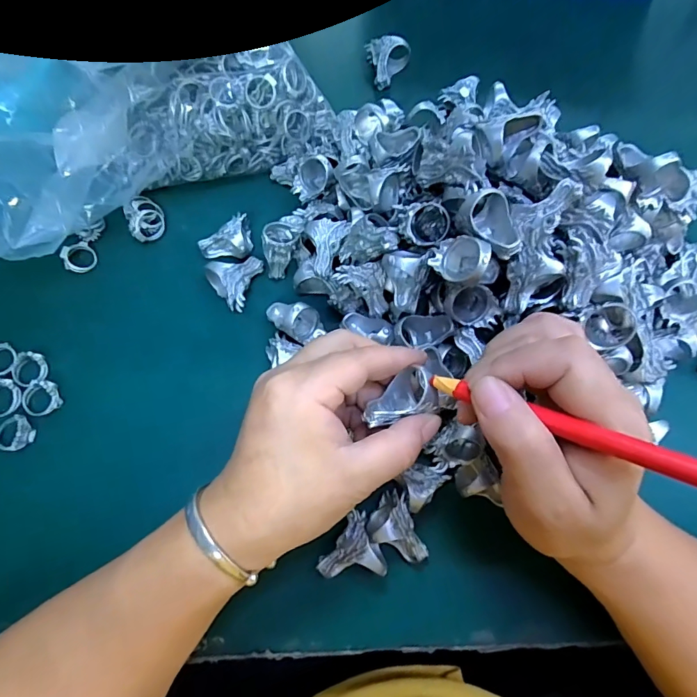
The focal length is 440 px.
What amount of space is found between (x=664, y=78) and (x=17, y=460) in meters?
0.59

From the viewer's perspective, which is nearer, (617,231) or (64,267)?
(617,231)

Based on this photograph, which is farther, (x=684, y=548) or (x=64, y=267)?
(x=64, y=267)

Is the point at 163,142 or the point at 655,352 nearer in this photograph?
the point at 655,352

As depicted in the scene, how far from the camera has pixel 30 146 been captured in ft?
0.85

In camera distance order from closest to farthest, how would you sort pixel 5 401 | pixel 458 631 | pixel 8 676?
pixel 8 676 → pixel 458 631 → pixel 5 401

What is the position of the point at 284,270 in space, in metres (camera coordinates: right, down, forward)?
(-0.045, -0.055, 0.310)

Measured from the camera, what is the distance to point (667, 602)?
193 mm

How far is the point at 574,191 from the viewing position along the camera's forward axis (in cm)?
22.1

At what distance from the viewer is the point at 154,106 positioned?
0.30 metres

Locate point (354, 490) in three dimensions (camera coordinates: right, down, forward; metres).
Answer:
(0.003, 0.062, 0.193)

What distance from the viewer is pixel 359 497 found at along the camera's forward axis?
0.20 meters

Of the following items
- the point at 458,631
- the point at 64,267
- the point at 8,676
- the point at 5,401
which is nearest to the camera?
the point at 8,676

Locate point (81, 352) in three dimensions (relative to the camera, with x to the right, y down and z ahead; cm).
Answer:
(-18.0, 0.3, 29.7)

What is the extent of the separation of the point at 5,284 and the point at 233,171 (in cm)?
17.8

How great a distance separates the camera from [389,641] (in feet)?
0.81

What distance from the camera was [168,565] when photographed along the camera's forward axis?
0.19 m

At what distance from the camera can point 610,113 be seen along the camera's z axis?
0.39 m

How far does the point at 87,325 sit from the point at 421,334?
0.23 m

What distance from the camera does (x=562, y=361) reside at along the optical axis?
0.16 meters

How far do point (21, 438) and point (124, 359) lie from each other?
0.242ft

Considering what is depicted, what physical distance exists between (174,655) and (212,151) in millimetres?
298

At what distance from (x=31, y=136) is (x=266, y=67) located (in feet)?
0.49
